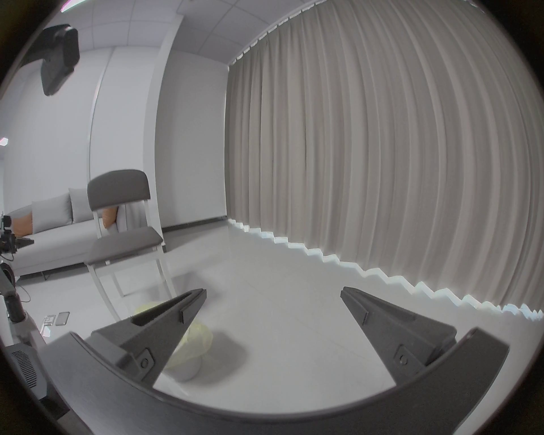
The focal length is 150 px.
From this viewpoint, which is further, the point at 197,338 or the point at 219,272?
the point at 219,272

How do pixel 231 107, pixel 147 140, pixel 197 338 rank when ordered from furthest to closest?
pixel 231 107, pixel 147 140, pixel 197 338

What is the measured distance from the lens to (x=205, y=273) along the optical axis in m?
1.048

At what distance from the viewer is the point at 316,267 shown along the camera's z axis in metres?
1.142

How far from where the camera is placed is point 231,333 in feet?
1.878

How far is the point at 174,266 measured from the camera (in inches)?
42.93

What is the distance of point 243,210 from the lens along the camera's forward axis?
2087mm

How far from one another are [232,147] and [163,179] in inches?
44.12

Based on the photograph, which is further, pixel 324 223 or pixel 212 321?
pixel 324 223

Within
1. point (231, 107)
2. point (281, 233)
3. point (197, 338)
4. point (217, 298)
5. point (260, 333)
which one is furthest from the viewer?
point (231, 107)

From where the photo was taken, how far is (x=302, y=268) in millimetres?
1142

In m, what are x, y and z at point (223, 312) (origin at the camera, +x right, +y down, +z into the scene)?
(-0.268, 0.517, 0.700)

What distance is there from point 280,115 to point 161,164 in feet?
5.543

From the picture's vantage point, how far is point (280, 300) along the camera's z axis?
31.62 inches

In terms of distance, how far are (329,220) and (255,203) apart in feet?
3.375

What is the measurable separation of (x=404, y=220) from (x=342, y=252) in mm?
543

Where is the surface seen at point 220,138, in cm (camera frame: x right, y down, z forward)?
(-85.6, -132.1, 219.7)

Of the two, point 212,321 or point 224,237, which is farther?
point 224,237

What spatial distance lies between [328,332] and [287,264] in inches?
26.43

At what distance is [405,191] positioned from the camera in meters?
0.755

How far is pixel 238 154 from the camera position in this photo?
1988 millimetres

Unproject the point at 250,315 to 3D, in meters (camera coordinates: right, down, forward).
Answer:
(-0.115, 0.519, 0.694)

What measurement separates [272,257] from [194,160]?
1.822 meters
